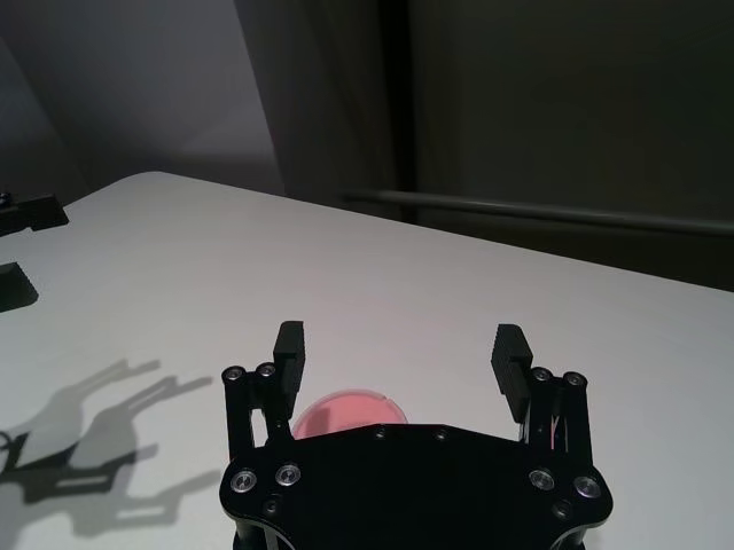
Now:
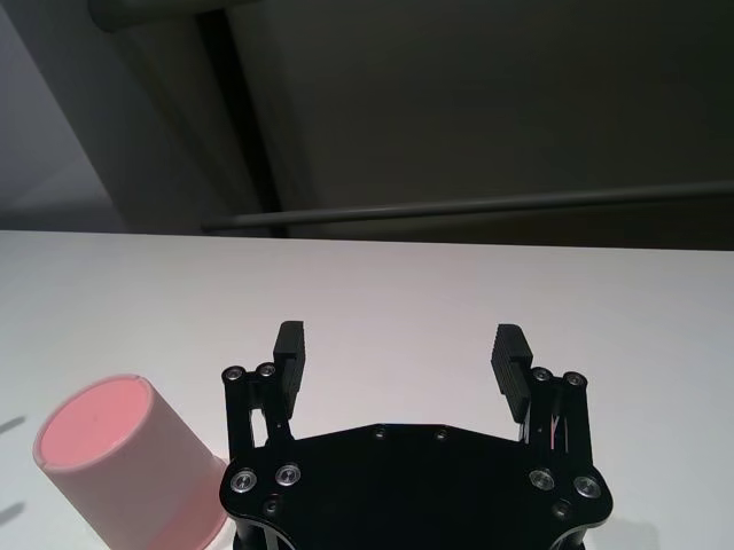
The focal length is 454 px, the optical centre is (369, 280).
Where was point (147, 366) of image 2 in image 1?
[323, 349]
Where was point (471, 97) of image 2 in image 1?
[668, 102]
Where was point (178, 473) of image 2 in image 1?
hidden
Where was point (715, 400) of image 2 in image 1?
out of view
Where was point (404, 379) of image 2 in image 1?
[622, 441]
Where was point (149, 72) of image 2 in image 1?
[328, 32]
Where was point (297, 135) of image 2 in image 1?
[454, 115]
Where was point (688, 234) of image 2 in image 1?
out of view
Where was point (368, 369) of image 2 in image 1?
hidden
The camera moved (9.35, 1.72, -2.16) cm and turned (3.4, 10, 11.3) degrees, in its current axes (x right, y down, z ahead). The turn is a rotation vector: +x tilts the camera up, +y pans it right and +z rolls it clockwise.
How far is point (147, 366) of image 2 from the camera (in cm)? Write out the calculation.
Match in image 1: (323, 349)
Lens distortion: small
Corrected for the turn = (323, 349) rotated by (-3.4, -10, -11.3) degrees = (258, 395)
Disparity in x = 258 - 147 = 111 px
Pixels from centre = 258 - 369 = -111 px
Depth = (focal length × move right - pixels from centre × move ahead) / disparity = (454 × 9.35 - (-111) × (-2.16)) / 111 = (4244.9 - 239.76) / 111 = 4005.14 / 111 = 36.1 cm
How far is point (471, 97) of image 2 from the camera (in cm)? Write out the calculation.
Match in image 1: (668, 102)
Lens distortion: small
Corrected for the turn = (668, 102) rotated by (-3.4, -10, -11.3) degrees = (528, 104)
Disparity in x = 528 - 471 = 57 px
Pixels from centre = 528 - 369 = 159 px
Depth = (focal length × move right - pixels from centre × move ahead) / disparity = (454 × 9.35 - 159 × (-2.16)) / 57 = (4244.9 - (-343.44)) / 57 = 4588.34 / 57 = 80.5 cm
